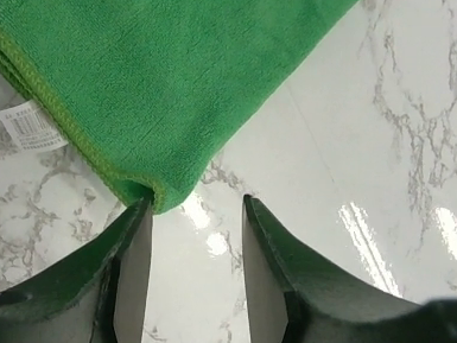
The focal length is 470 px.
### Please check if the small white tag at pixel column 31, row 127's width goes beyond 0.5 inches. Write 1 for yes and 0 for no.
1

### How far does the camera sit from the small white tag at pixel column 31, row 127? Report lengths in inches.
7.8

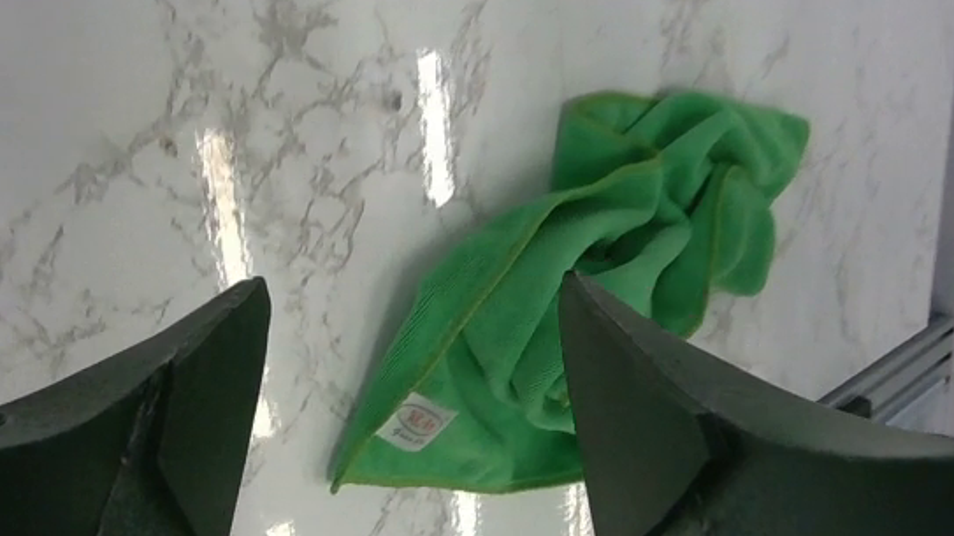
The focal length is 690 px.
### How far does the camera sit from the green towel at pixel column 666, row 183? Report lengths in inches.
15.0

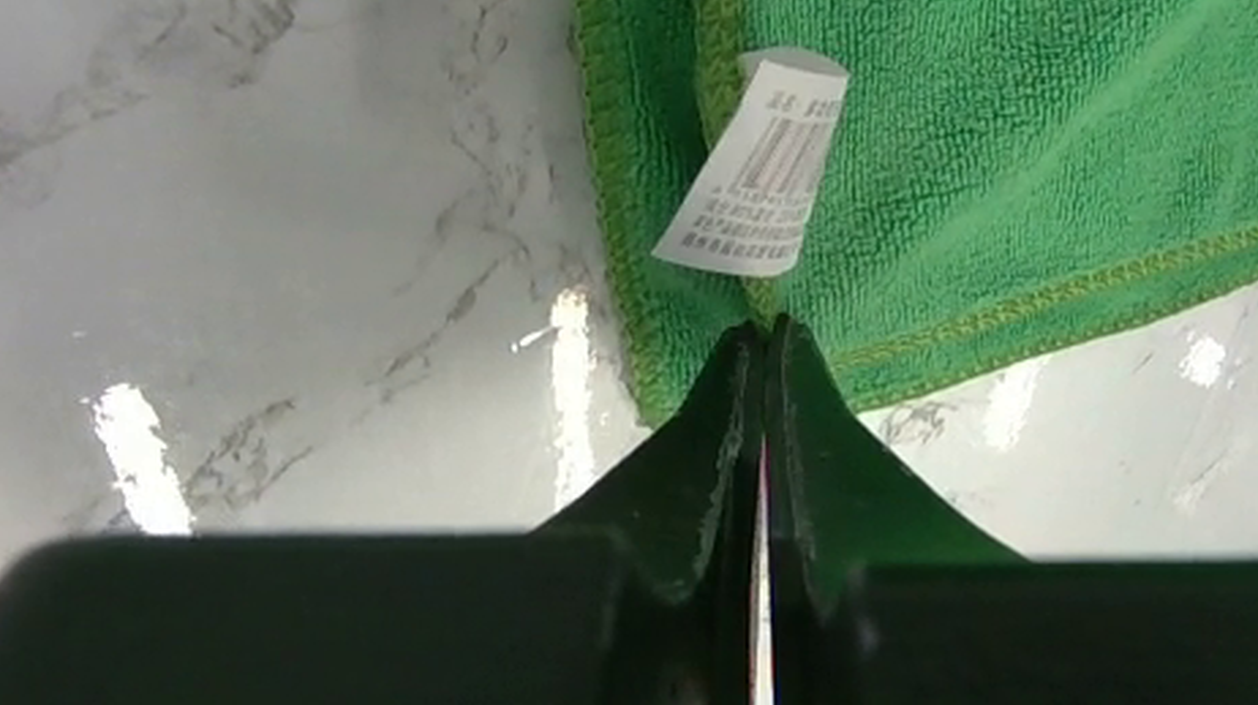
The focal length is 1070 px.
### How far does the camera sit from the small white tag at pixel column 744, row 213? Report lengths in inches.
5.3

